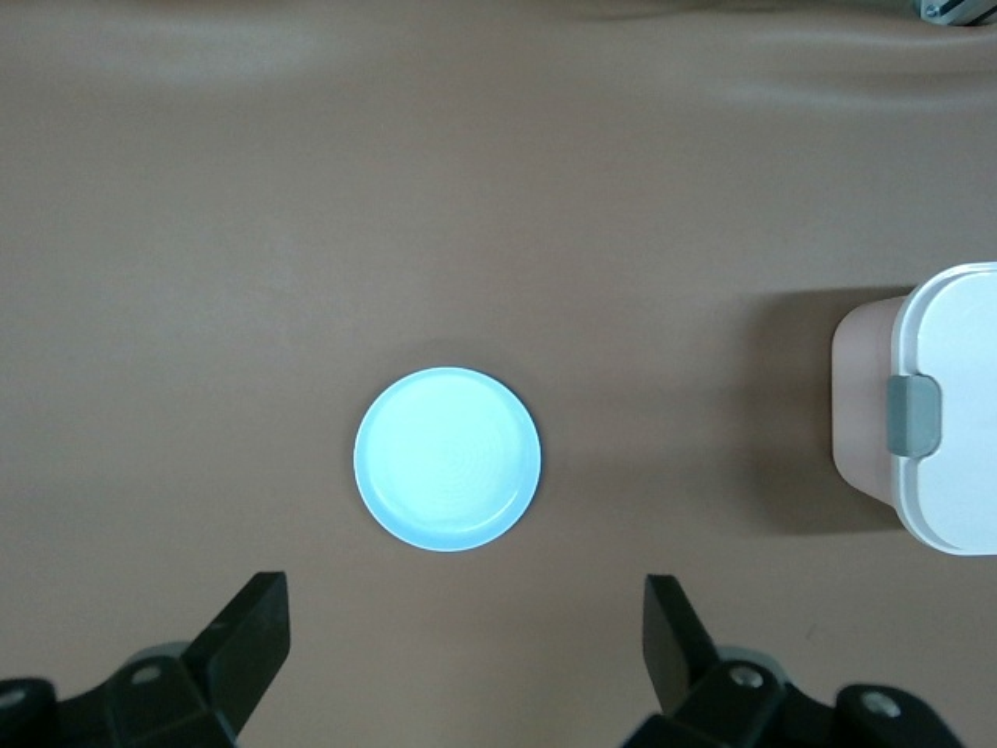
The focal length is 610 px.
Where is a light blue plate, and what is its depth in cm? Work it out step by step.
Location: (447, 443)
Endpoints: (354, 459), (539, 459)
Size in pixels = 539 − 354 = 185 px
Physical size ≈ 18.5 cm
Depth = focal length × physical size / size in pixels = 610 × 18.5 / 185 = 61.0 cm
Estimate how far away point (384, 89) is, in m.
0.595
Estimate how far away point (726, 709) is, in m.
0.096
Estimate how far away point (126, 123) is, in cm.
58.8
